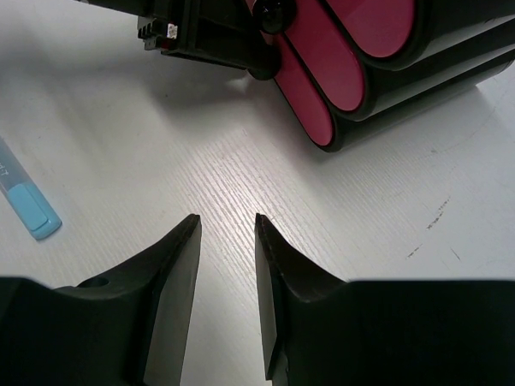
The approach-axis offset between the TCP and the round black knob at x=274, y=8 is 153mm.
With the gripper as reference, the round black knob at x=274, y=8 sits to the right.
